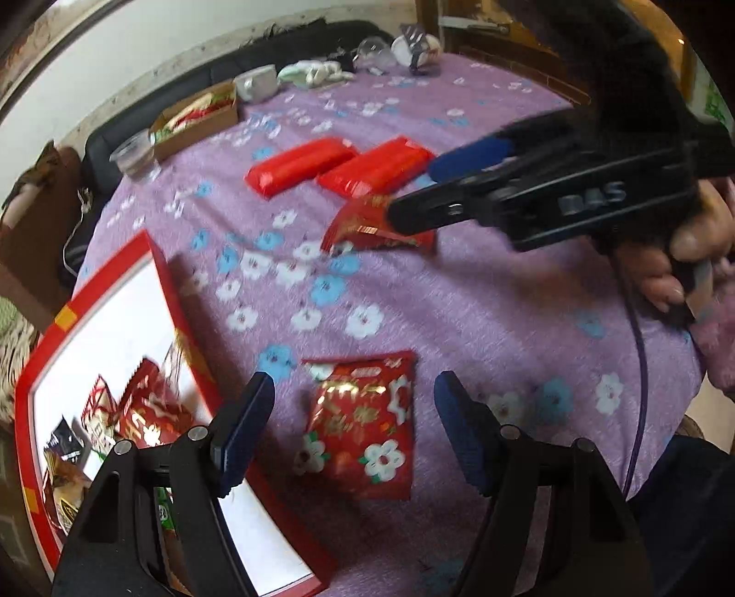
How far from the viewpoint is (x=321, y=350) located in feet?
0.496

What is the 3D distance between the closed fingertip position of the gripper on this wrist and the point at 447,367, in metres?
0.048

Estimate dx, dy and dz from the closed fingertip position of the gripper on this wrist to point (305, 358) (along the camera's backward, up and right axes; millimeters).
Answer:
(-19, 4, -26)

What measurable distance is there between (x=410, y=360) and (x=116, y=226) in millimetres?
381

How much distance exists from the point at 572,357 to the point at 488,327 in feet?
0.188

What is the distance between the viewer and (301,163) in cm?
23.7

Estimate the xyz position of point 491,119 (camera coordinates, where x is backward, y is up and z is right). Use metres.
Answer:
(-0.293, 0.247, 0.187)

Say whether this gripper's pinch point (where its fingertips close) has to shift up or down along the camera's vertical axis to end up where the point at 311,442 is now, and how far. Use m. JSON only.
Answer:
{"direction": "down", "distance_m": 0.029}

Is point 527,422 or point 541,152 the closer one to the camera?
point 541,152

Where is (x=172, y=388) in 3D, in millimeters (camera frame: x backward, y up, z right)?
(-112, -42, -87)

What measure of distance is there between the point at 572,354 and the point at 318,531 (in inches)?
6.40

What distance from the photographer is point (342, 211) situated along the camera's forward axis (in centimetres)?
19.0

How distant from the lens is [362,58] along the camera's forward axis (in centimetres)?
49.6

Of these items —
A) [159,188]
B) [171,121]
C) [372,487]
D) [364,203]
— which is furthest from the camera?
[171,121]

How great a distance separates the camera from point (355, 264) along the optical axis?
0.181 meters

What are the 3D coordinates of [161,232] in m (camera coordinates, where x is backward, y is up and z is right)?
(-0.237, 0.071, -0.198)

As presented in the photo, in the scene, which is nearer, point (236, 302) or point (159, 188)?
point (236, 302)

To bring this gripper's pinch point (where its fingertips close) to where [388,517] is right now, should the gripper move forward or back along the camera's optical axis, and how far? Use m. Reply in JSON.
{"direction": "back", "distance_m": 0.032}

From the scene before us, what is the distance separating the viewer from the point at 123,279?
18.7 centimetres

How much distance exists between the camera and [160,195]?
279 millimetres

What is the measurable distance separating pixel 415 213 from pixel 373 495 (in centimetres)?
12.6

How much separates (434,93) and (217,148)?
0.344 metres

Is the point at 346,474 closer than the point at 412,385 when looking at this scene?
Yes

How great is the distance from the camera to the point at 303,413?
0.133 metres

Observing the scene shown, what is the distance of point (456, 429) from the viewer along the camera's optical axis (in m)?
0.084

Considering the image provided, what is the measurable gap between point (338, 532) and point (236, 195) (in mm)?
276

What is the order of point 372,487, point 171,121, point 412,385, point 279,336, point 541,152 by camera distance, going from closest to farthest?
1. point 541,152
2. point 372,487
3. point 412,385
4. point 279,336
5. point 171,121
